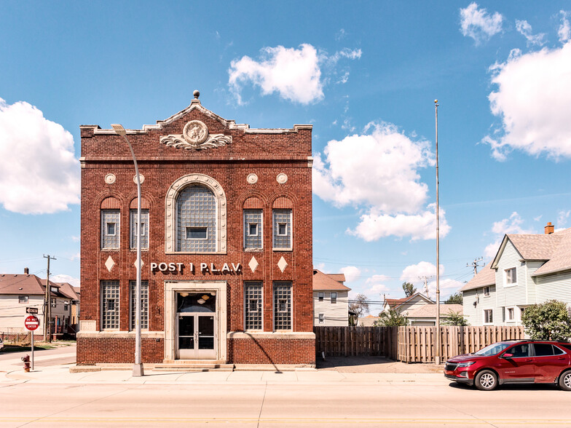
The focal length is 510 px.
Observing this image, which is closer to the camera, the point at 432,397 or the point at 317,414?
the point at 317,414

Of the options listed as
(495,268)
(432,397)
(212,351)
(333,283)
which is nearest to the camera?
(432,397)

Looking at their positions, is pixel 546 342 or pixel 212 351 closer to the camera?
pixel 546 342

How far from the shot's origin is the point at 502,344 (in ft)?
56.6

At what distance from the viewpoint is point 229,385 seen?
58.8 feet

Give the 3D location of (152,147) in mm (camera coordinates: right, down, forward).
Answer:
(-6112, -3066, 23665)

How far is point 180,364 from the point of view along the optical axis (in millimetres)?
22249

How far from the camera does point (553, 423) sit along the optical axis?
11.1m

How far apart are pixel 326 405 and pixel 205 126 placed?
47.6 feet

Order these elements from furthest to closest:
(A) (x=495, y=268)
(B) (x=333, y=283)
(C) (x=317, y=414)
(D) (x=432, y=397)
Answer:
(B) (x=333, y=283)
(A) (x=495, y=268)
(D) (x=432, y=397)
(C) (x=317, y=414)

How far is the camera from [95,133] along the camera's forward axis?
23827 mm

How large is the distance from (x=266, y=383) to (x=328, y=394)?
3.45 m

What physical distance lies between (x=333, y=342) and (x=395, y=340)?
12.6 ft

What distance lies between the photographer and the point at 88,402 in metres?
14.2

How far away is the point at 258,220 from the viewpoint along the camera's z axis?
23523 millimetres

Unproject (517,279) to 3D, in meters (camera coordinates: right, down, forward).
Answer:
(16.20, 4.55, 35.28)

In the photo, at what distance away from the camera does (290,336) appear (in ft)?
73.6

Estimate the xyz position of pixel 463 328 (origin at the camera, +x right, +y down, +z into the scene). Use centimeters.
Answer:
(862, 555, 2452)

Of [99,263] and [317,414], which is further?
[99,263]

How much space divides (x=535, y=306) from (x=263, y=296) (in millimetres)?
13340

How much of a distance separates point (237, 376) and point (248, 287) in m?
4.32

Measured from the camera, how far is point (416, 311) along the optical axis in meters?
64.2

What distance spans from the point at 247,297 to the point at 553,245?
23431mm
